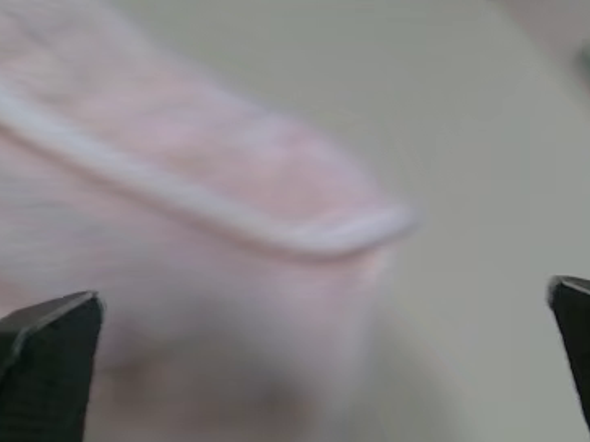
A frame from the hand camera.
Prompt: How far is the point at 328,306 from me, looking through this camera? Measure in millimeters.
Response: 192 millimeters

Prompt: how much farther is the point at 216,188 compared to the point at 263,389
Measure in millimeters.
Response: 35 millimeters

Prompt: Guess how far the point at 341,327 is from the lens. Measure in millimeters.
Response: 190 millimeters

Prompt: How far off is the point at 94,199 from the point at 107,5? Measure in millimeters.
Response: 84 millimeters

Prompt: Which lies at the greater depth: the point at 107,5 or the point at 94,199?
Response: the point at 107,5

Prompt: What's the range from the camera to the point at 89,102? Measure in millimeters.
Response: 186 millimeters

